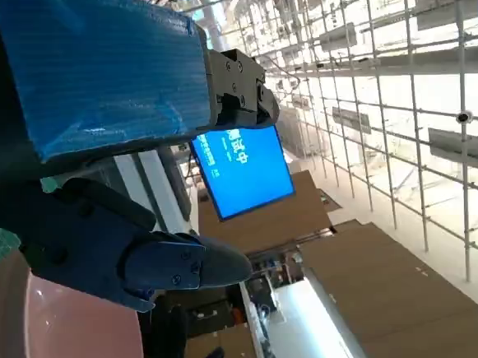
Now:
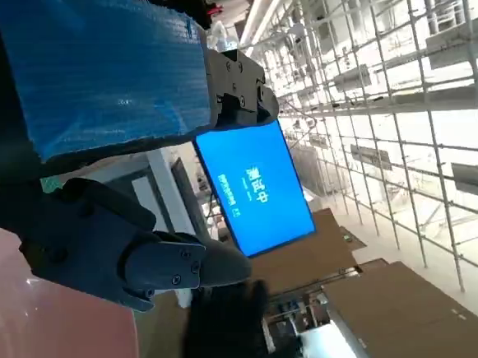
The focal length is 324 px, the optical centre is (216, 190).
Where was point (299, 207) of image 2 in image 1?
[279, 170]
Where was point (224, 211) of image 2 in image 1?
[203, 171]
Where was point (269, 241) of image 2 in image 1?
[248, 202]
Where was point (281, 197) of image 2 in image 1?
[262, 158]
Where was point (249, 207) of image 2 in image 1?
[229, 168]
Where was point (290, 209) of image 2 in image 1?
[269, 171]
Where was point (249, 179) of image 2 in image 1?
[229, 138]
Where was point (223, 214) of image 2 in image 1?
[202, 174]
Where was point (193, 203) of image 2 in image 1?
[172, 163]
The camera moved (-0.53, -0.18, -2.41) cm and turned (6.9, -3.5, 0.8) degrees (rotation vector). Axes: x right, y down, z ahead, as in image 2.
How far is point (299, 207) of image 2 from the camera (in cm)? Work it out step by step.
Match in image 1: (279, 170)
Lens distortion: small
With the camera's turn undone = (279, 170) rotated by (-6.9, 3.5, -0.8) degrees = (300, 208)
Shift in x = 300 - 299 = 1 px, too small to triangulate
Depth ≈ 136.1 cm
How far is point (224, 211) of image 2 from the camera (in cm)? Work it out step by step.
Match in image 1: (203, 171)
Lens distortion: small
With the camera's turn undone = (203, 171) rotated by (-6.9, 3.5, -0.8) degrees = (223, 210)
Shift in x = 223 - 224 = -1 px, too small to triangulate
Depth ≈ 133.2 cm
